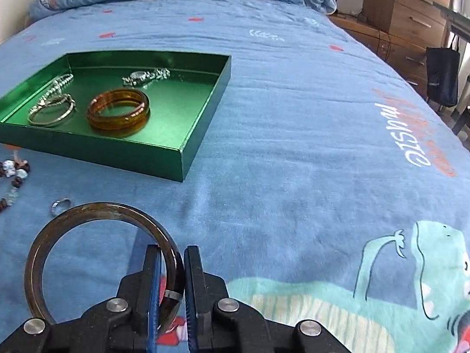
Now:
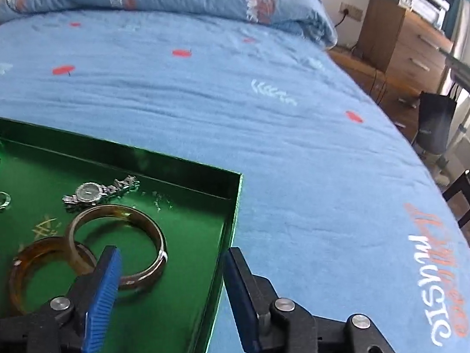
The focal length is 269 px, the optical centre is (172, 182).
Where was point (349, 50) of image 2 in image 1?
[355, 17]
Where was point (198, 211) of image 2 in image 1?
[205, 80]
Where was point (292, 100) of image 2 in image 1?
[281, 39]
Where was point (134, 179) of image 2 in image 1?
[165, 69]
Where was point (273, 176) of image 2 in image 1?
[258, 68]
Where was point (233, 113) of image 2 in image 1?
[232, 45]
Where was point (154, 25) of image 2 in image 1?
[173, 5]
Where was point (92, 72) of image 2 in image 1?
[129, 34]
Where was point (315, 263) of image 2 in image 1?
[286, 101]
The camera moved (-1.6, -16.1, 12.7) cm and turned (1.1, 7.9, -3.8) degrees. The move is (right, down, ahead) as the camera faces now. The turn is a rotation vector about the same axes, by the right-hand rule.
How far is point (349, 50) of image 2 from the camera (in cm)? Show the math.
Match in image 1: (355, 17)
Lens distortion: too large to triangulate
Estimated depth ≈ 122.3 cm
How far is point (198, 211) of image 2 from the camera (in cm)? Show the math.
Match in image 1: (205, 80)
Lens distortion: too large to triangulate
Estimated depth ≈ 23.5 cm
